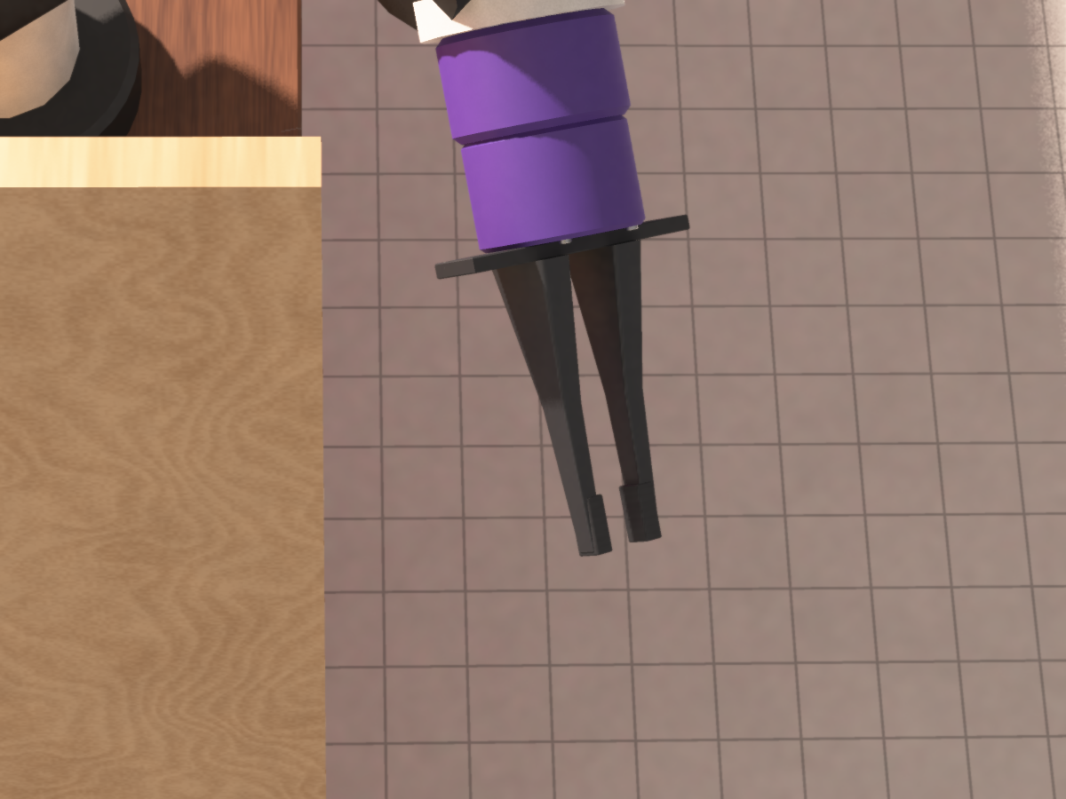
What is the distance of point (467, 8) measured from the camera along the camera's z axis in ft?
4.361

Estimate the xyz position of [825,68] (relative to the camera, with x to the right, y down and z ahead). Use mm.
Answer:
(216, -244, 2647)

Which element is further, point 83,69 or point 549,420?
point 83,69

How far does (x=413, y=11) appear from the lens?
1.361m

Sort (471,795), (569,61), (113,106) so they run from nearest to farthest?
(569,61), (113,106), (471,795)

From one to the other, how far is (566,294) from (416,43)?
1312 mm

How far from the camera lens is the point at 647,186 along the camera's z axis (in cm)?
259.1

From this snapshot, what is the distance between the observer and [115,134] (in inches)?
67.09

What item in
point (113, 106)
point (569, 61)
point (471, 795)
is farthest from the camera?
point (471, 795)

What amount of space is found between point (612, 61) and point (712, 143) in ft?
4.160

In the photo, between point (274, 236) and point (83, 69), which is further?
point (83, 69)

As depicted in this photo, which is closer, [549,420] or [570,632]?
[549,420]

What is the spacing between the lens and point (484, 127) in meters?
1.340

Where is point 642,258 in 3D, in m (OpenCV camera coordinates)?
(0.078, -0.101, 2.562)

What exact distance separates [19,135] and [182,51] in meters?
0.108

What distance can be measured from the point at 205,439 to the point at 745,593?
3.626ft

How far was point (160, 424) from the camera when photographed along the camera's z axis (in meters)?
1.364

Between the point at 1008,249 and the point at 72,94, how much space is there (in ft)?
3.444

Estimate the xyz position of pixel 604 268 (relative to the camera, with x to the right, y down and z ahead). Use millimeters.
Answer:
(27, -50, 1372)

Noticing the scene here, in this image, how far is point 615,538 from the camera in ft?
8.058

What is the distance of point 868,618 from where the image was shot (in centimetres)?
243.7

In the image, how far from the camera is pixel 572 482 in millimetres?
1362

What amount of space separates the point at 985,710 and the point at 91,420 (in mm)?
1168
